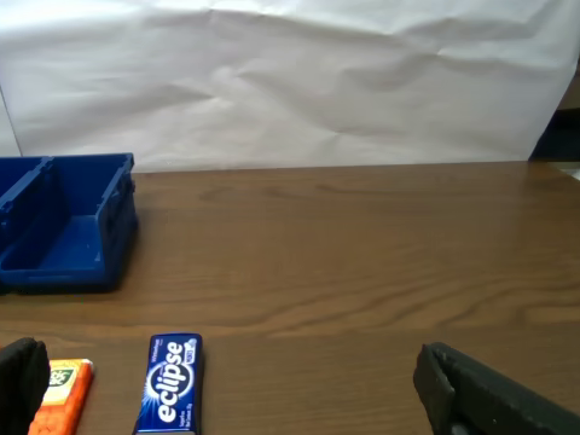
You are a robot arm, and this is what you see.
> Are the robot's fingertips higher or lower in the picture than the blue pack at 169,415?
Higher.
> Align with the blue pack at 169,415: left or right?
Left.
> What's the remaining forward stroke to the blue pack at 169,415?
~84 millimetres.
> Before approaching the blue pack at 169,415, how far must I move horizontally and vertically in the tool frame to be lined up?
Left: 43 millimetres / down: 147 millimetres.
